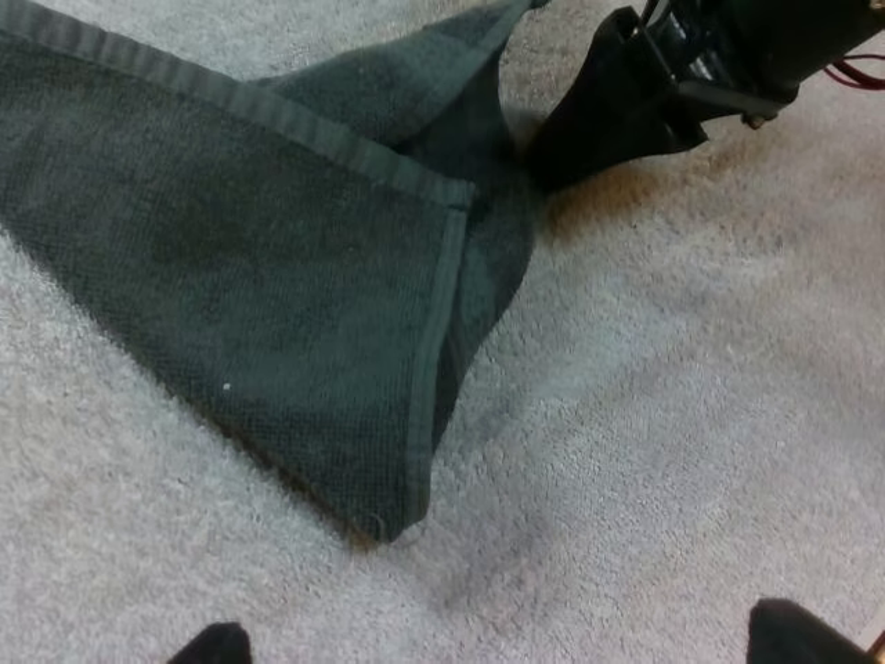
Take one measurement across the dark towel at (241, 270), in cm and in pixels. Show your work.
Real span: about 18.1 cm
Opposite edges: (49, 270), (523, 270)
Apparent span = 523 - 49 = 474 px
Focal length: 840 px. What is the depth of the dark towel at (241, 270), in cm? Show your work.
Distance = focal length * real span / apparent span = 840 * 18.1 / 474 = 32.1 cm
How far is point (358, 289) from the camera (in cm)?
31.8
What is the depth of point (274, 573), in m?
0.279
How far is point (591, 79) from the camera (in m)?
0.306
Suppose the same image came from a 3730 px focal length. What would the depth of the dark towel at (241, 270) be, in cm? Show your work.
Distance = focal length * real span / apparent span = 3730 * 18.1 / 474 = 142.4 cm
